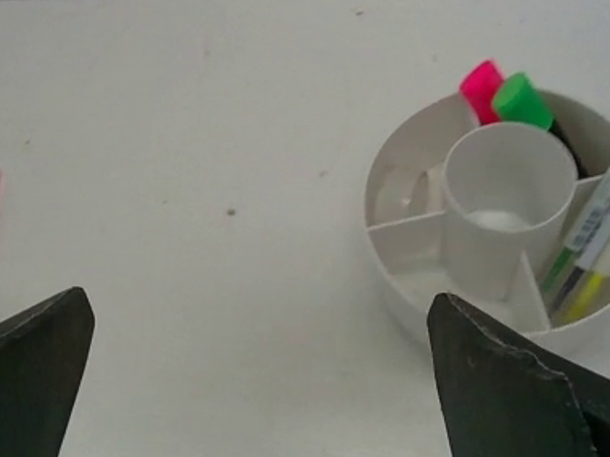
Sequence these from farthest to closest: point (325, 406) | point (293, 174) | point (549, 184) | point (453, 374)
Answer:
1. point (293, 174)
2. point (325, 406)
3. point (549, 184)
4. point (453, 374)

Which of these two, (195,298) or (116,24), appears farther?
(116,24)

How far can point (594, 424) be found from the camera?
0.077 metres

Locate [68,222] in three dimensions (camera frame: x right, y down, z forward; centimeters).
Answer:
(-18.8, -0.4, 49.4)

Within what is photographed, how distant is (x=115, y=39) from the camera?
57.6 centimetres

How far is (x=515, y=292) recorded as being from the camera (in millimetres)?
336

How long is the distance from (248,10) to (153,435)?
0.366 metres

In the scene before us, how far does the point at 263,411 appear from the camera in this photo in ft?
1.311

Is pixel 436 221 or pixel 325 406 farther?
pixel 325 406

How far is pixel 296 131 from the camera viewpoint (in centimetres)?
49.2

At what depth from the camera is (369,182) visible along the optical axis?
1.152 ft

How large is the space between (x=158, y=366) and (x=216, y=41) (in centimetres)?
28.7

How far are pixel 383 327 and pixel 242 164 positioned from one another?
170mm

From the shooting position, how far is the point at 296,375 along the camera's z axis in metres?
0.406

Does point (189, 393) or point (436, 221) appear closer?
point (436, 221)

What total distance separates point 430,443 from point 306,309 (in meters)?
0.115

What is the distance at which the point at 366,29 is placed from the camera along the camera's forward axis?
1.722 feet

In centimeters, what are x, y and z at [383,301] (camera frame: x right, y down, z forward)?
(5.2, 4.8, 41.8)

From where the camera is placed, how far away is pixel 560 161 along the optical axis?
31.7 centimetres

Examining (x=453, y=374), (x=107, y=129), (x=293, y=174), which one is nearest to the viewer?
(x=453, y=374)

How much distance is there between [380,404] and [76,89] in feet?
1.251

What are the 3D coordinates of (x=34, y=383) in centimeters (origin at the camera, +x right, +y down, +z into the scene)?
(-5.0, 2.9, 11.5)

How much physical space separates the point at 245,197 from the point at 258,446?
0.592 feet
